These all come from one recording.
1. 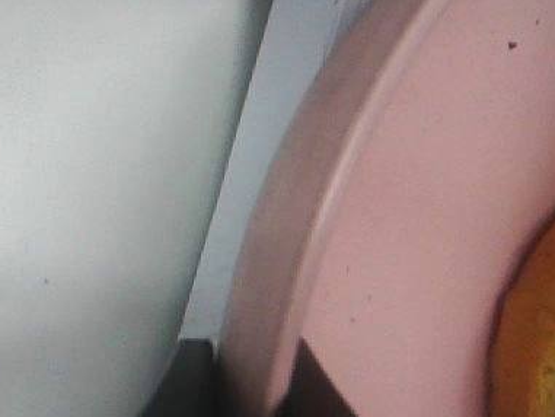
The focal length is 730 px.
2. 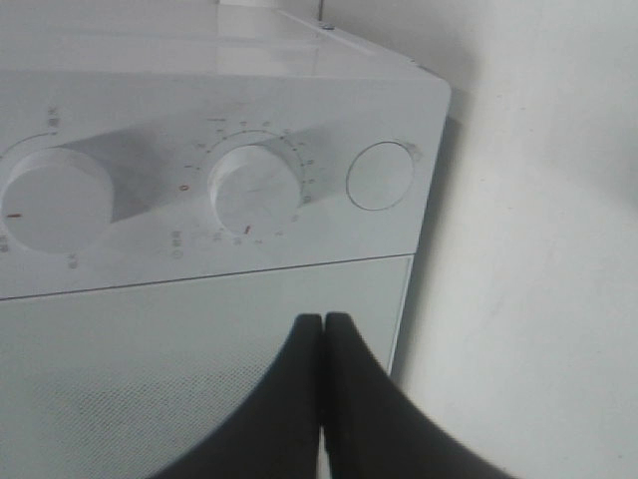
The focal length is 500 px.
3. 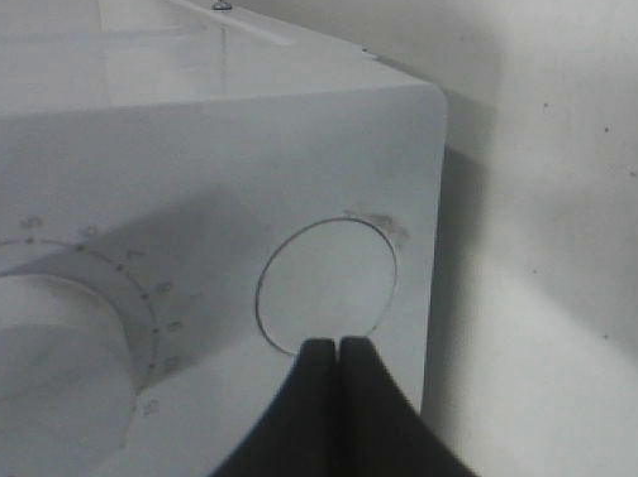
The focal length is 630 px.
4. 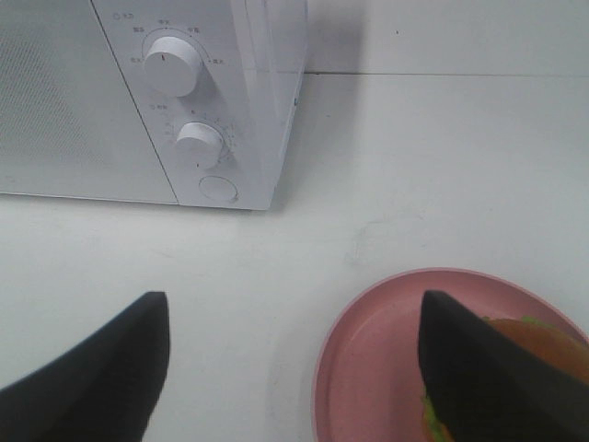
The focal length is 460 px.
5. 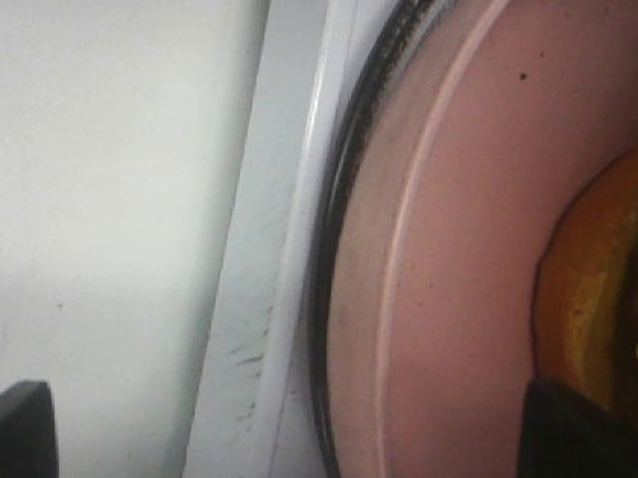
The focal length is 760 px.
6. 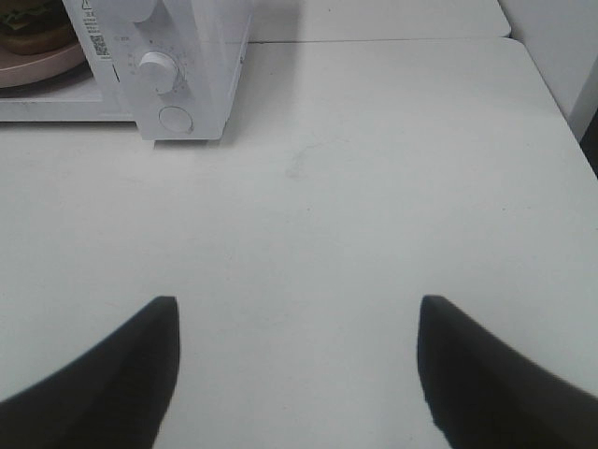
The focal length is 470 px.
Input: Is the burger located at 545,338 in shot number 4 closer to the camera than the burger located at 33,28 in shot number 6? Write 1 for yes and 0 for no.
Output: 1
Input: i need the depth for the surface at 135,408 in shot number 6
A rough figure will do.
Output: ~90 millimetres
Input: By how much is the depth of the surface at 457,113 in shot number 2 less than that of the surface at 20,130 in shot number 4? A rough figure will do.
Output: 148 millimetres
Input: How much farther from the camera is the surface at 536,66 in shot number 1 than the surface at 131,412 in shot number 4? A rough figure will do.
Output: 64 millimetres
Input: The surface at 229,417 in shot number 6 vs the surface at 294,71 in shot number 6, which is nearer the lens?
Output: the surface at 229,417 in shot number 6
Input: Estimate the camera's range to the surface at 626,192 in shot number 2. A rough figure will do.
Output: ~167 millimetres
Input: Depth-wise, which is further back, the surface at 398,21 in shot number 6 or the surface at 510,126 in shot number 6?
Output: the surface at 398,21 in shot number 6
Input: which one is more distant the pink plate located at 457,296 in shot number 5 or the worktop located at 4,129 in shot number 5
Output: the pink plate
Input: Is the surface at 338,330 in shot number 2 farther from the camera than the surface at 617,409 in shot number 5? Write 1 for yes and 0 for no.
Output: 0
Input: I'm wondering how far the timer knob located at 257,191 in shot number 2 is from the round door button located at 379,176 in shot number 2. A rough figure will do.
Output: ~64 millimetres
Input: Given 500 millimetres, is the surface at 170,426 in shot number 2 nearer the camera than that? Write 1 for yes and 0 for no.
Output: 1
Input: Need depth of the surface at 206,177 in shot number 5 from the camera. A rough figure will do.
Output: ~219 millimetres
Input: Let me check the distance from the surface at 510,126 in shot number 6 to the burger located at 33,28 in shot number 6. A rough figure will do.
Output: ~587 millimetres
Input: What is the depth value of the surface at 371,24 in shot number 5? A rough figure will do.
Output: ~192 millimetres
